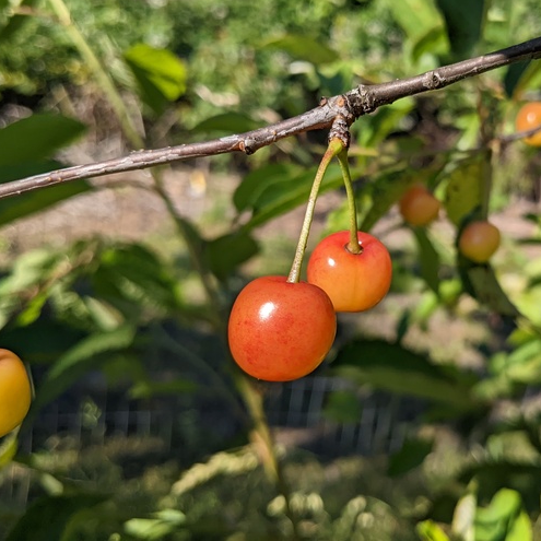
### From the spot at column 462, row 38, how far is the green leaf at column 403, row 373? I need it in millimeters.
About 131 mm apart.

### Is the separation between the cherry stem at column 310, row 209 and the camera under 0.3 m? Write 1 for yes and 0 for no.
1

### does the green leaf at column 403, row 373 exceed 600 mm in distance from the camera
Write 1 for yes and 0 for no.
0

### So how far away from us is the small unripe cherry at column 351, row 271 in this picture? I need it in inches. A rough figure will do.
Estimated at 7 in.

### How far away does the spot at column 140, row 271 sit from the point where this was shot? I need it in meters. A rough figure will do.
It's about 0.32 m away.

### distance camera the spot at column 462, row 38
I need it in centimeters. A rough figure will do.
Estimated at 27 cm.

